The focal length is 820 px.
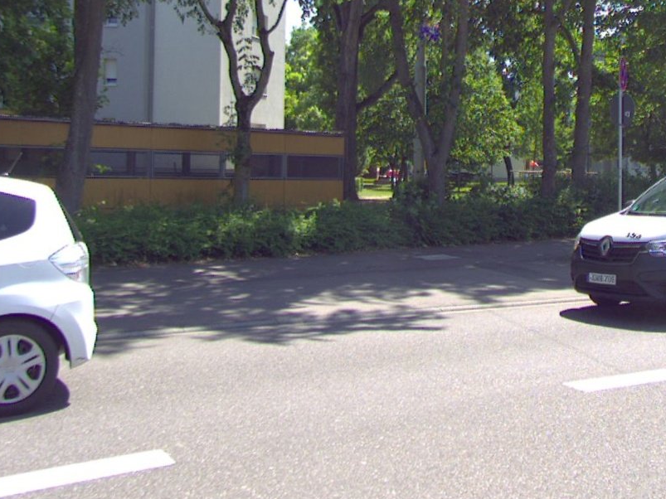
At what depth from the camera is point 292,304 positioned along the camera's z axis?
942cm

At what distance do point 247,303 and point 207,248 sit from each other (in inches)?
146

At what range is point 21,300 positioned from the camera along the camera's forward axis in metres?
5.35

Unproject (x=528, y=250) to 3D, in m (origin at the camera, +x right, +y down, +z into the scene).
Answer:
(3.57, 0.02, 14.87)

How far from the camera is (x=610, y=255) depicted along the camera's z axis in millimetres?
8884

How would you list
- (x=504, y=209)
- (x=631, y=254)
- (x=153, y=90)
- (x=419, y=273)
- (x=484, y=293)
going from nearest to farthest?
(x=631, y=254) → (x=484, y=293) → (x=419, y=273) → (x=504, y=209) → (x=153, y=90)

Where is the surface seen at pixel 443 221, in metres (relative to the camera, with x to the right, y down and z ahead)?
(2.15, -0.52, 15.85)

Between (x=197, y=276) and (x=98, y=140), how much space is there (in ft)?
19.0

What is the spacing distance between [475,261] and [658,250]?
16.2 ft

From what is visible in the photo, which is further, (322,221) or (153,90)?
(153,90)

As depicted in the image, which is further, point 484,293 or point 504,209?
point 504,209

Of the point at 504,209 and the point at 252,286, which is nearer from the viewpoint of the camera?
the point at 252,286

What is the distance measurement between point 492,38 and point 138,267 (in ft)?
44.3

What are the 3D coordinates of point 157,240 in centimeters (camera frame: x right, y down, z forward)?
(-260, -13, 1252)

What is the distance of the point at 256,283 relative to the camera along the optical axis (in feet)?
35.1

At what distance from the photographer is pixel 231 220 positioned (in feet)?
43.9

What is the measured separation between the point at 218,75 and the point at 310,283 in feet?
90.4

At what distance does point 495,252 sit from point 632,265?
5.98 m

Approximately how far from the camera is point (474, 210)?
16687 millimetres

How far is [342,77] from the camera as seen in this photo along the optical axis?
3356 centimetres

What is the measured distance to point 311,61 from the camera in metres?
68.7

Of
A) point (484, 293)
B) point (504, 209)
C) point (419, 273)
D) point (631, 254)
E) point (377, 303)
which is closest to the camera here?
point (631, 254)

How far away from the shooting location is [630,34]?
85.1ft
